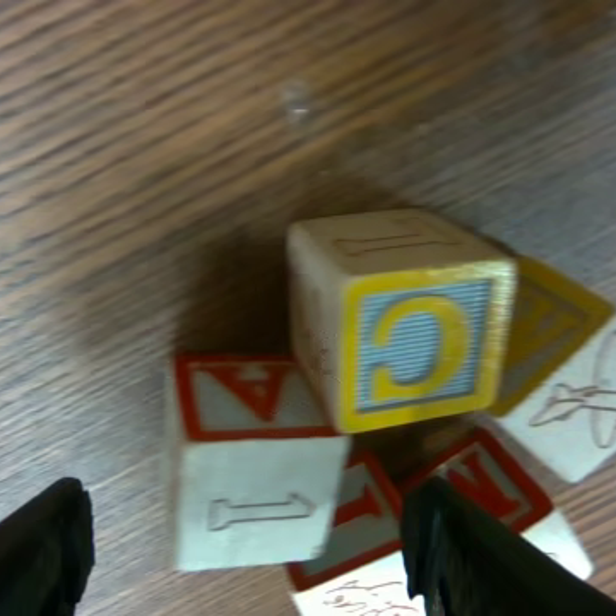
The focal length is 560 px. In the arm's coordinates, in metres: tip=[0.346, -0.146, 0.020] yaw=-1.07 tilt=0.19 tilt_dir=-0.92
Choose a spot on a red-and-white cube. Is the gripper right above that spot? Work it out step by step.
Red-and-white cube: at (257, 447)
Where the gripper would land: (250, 500)
Gap right in the image: about 0.002 m
Gap up in the image: about 0.012 m
Image right, in the arm's axes = (cos(yaw), sin(yaw)) = (cos(-1.07), sin(-1.07)) = (0.480, -0.877)
Image up, in the arm's axes = (-sin(yaw), cos(yaw)) = (0.877, 0.480)
Move = gap right * image right + gap up * image up = 0.002 * (0.480, -0.877) + 0.012 * (0.877, 0.480) = (0.011, 0.004) m
New position = tip + move = (0.346, -0.146) + (0.011, 0.004) = (0.357, -0.142) m
Length of the move = sqrt(0.011^2 + 0.004^2) = 0.012 m
Lined up (within 0.02 m)? 0.012 < 0.02, so yes
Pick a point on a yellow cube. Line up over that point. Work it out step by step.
Yellow cube: at (401, 293)
Where the gripper would land: (250, 500)
Gap right in the image: about 0.023 m
Gap up in the image: about 0.038 m
Image right, in the arm's axes = (cos(yaw), sin(yaw)) = (cos(-1.07), sin(-1.07)) = (0.480, -0.877)
Image up, in the arm's axes = (-sin(yaw), cos(yaw)) = (0.877, 0.480)
Move = gap right * image right + gap up * image up = 0.023 * (0.480, -0.877) + 0.038 * (0.877, 0.480) = (0.044, -0.002) m
New position = tip + move = (0.346, -0.146) + (0.044, -0.002) = (0.390, -0.148) m
Length of the move = sqrt(0.044^2 + (-0.002)^2) = 0.044 m
Lined up before moving (within 0.02 m)? 0.044 >= 0.02, so no
